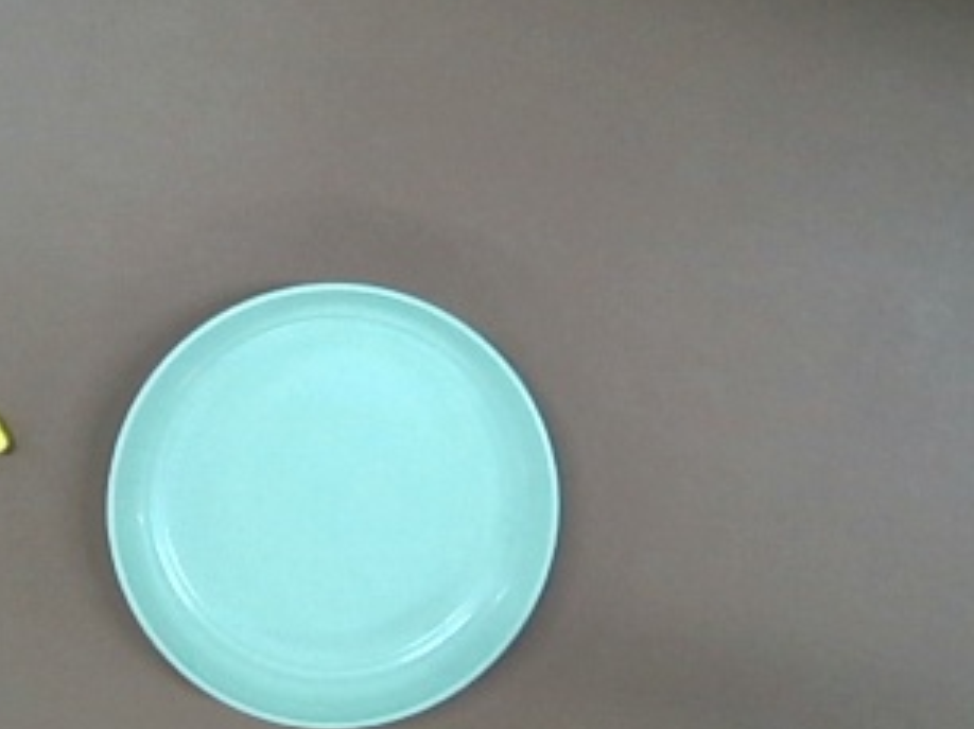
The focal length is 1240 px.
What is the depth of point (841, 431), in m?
0.58
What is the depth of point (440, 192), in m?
0.56
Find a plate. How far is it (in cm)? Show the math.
Position in the image: (329, 482)
Edge pixels: (109, 506), (558, 506)
Size in pixels = 558 - 109 = 449 px
Actual size: about 19.9 cm
Depth = focal length * actual size / size in pixels = 1240 * 19.9 / 449 = 55.0 cm
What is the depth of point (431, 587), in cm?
56.8
